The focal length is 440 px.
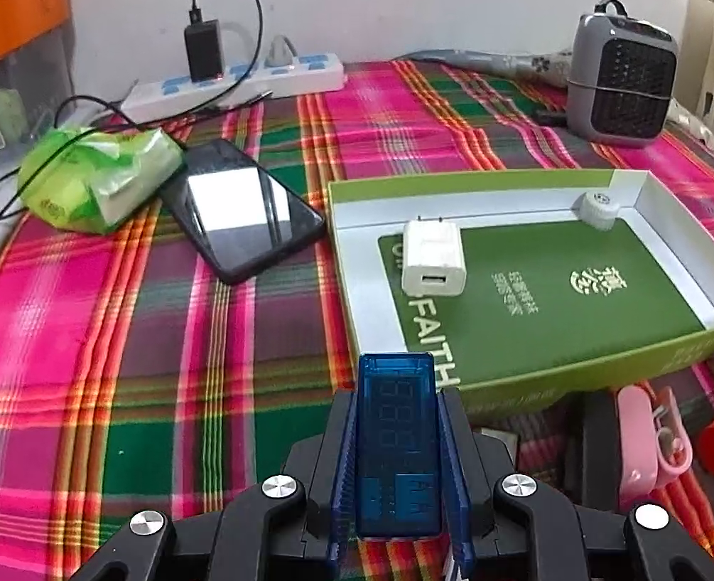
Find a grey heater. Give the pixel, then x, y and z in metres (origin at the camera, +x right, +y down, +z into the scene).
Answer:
(621, 86), at (0.238, -0.189, 0.315)

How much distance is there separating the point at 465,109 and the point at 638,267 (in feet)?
0.83

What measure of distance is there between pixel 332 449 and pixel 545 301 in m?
0.17

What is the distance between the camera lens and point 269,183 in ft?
0.96

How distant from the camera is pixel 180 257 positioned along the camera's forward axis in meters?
0.26

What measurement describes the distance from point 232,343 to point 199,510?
86mm

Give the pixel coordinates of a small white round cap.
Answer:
(598, 208)

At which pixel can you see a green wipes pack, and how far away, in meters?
[99, 178], 0.252 meters

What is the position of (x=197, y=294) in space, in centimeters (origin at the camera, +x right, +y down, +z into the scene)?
(-9.1, 0.2, 23.8)

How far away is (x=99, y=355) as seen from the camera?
0.21m

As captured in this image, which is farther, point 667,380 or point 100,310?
point 100,310

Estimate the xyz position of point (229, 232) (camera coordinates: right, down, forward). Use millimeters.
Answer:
(-79, -35, 261)

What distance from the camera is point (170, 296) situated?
23.7 cm

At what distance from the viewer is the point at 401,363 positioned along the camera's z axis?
11.9 cm

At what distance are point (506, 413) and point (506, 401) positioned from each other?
0.01 meters

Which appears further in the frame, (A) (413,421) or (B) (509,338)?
(B) (509,338)

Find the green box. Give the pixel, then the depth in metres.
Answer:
[607, 374], 0.165 metres

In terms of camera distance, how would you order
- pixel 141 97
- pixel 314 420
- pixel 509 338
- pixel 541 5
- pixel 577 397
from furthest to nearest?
pixel 541 5 → pixel 141 97 → pixel 509 338 → pixel 314 420 → pixel 577 397

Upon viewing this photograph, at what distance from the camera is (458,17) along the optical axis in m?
0.51

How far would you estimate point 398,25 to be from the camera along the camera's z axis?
0.51 metres

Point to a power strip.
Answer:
(244,82)

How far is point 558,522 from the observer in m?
0.06

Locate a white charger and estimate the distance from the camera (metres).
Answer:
[433, 257], 0.221 metres
